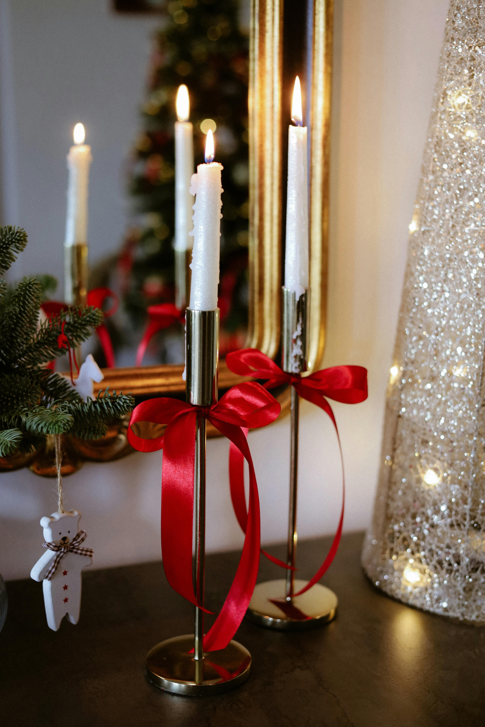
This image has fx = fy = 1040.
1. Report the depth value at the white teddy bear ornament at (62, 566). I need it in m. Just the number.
0.799
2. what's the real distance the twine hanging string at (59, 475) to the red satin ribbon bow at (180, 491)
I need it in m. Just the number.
0.108
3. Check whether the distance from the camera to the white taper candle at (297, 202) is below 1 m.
Yes.
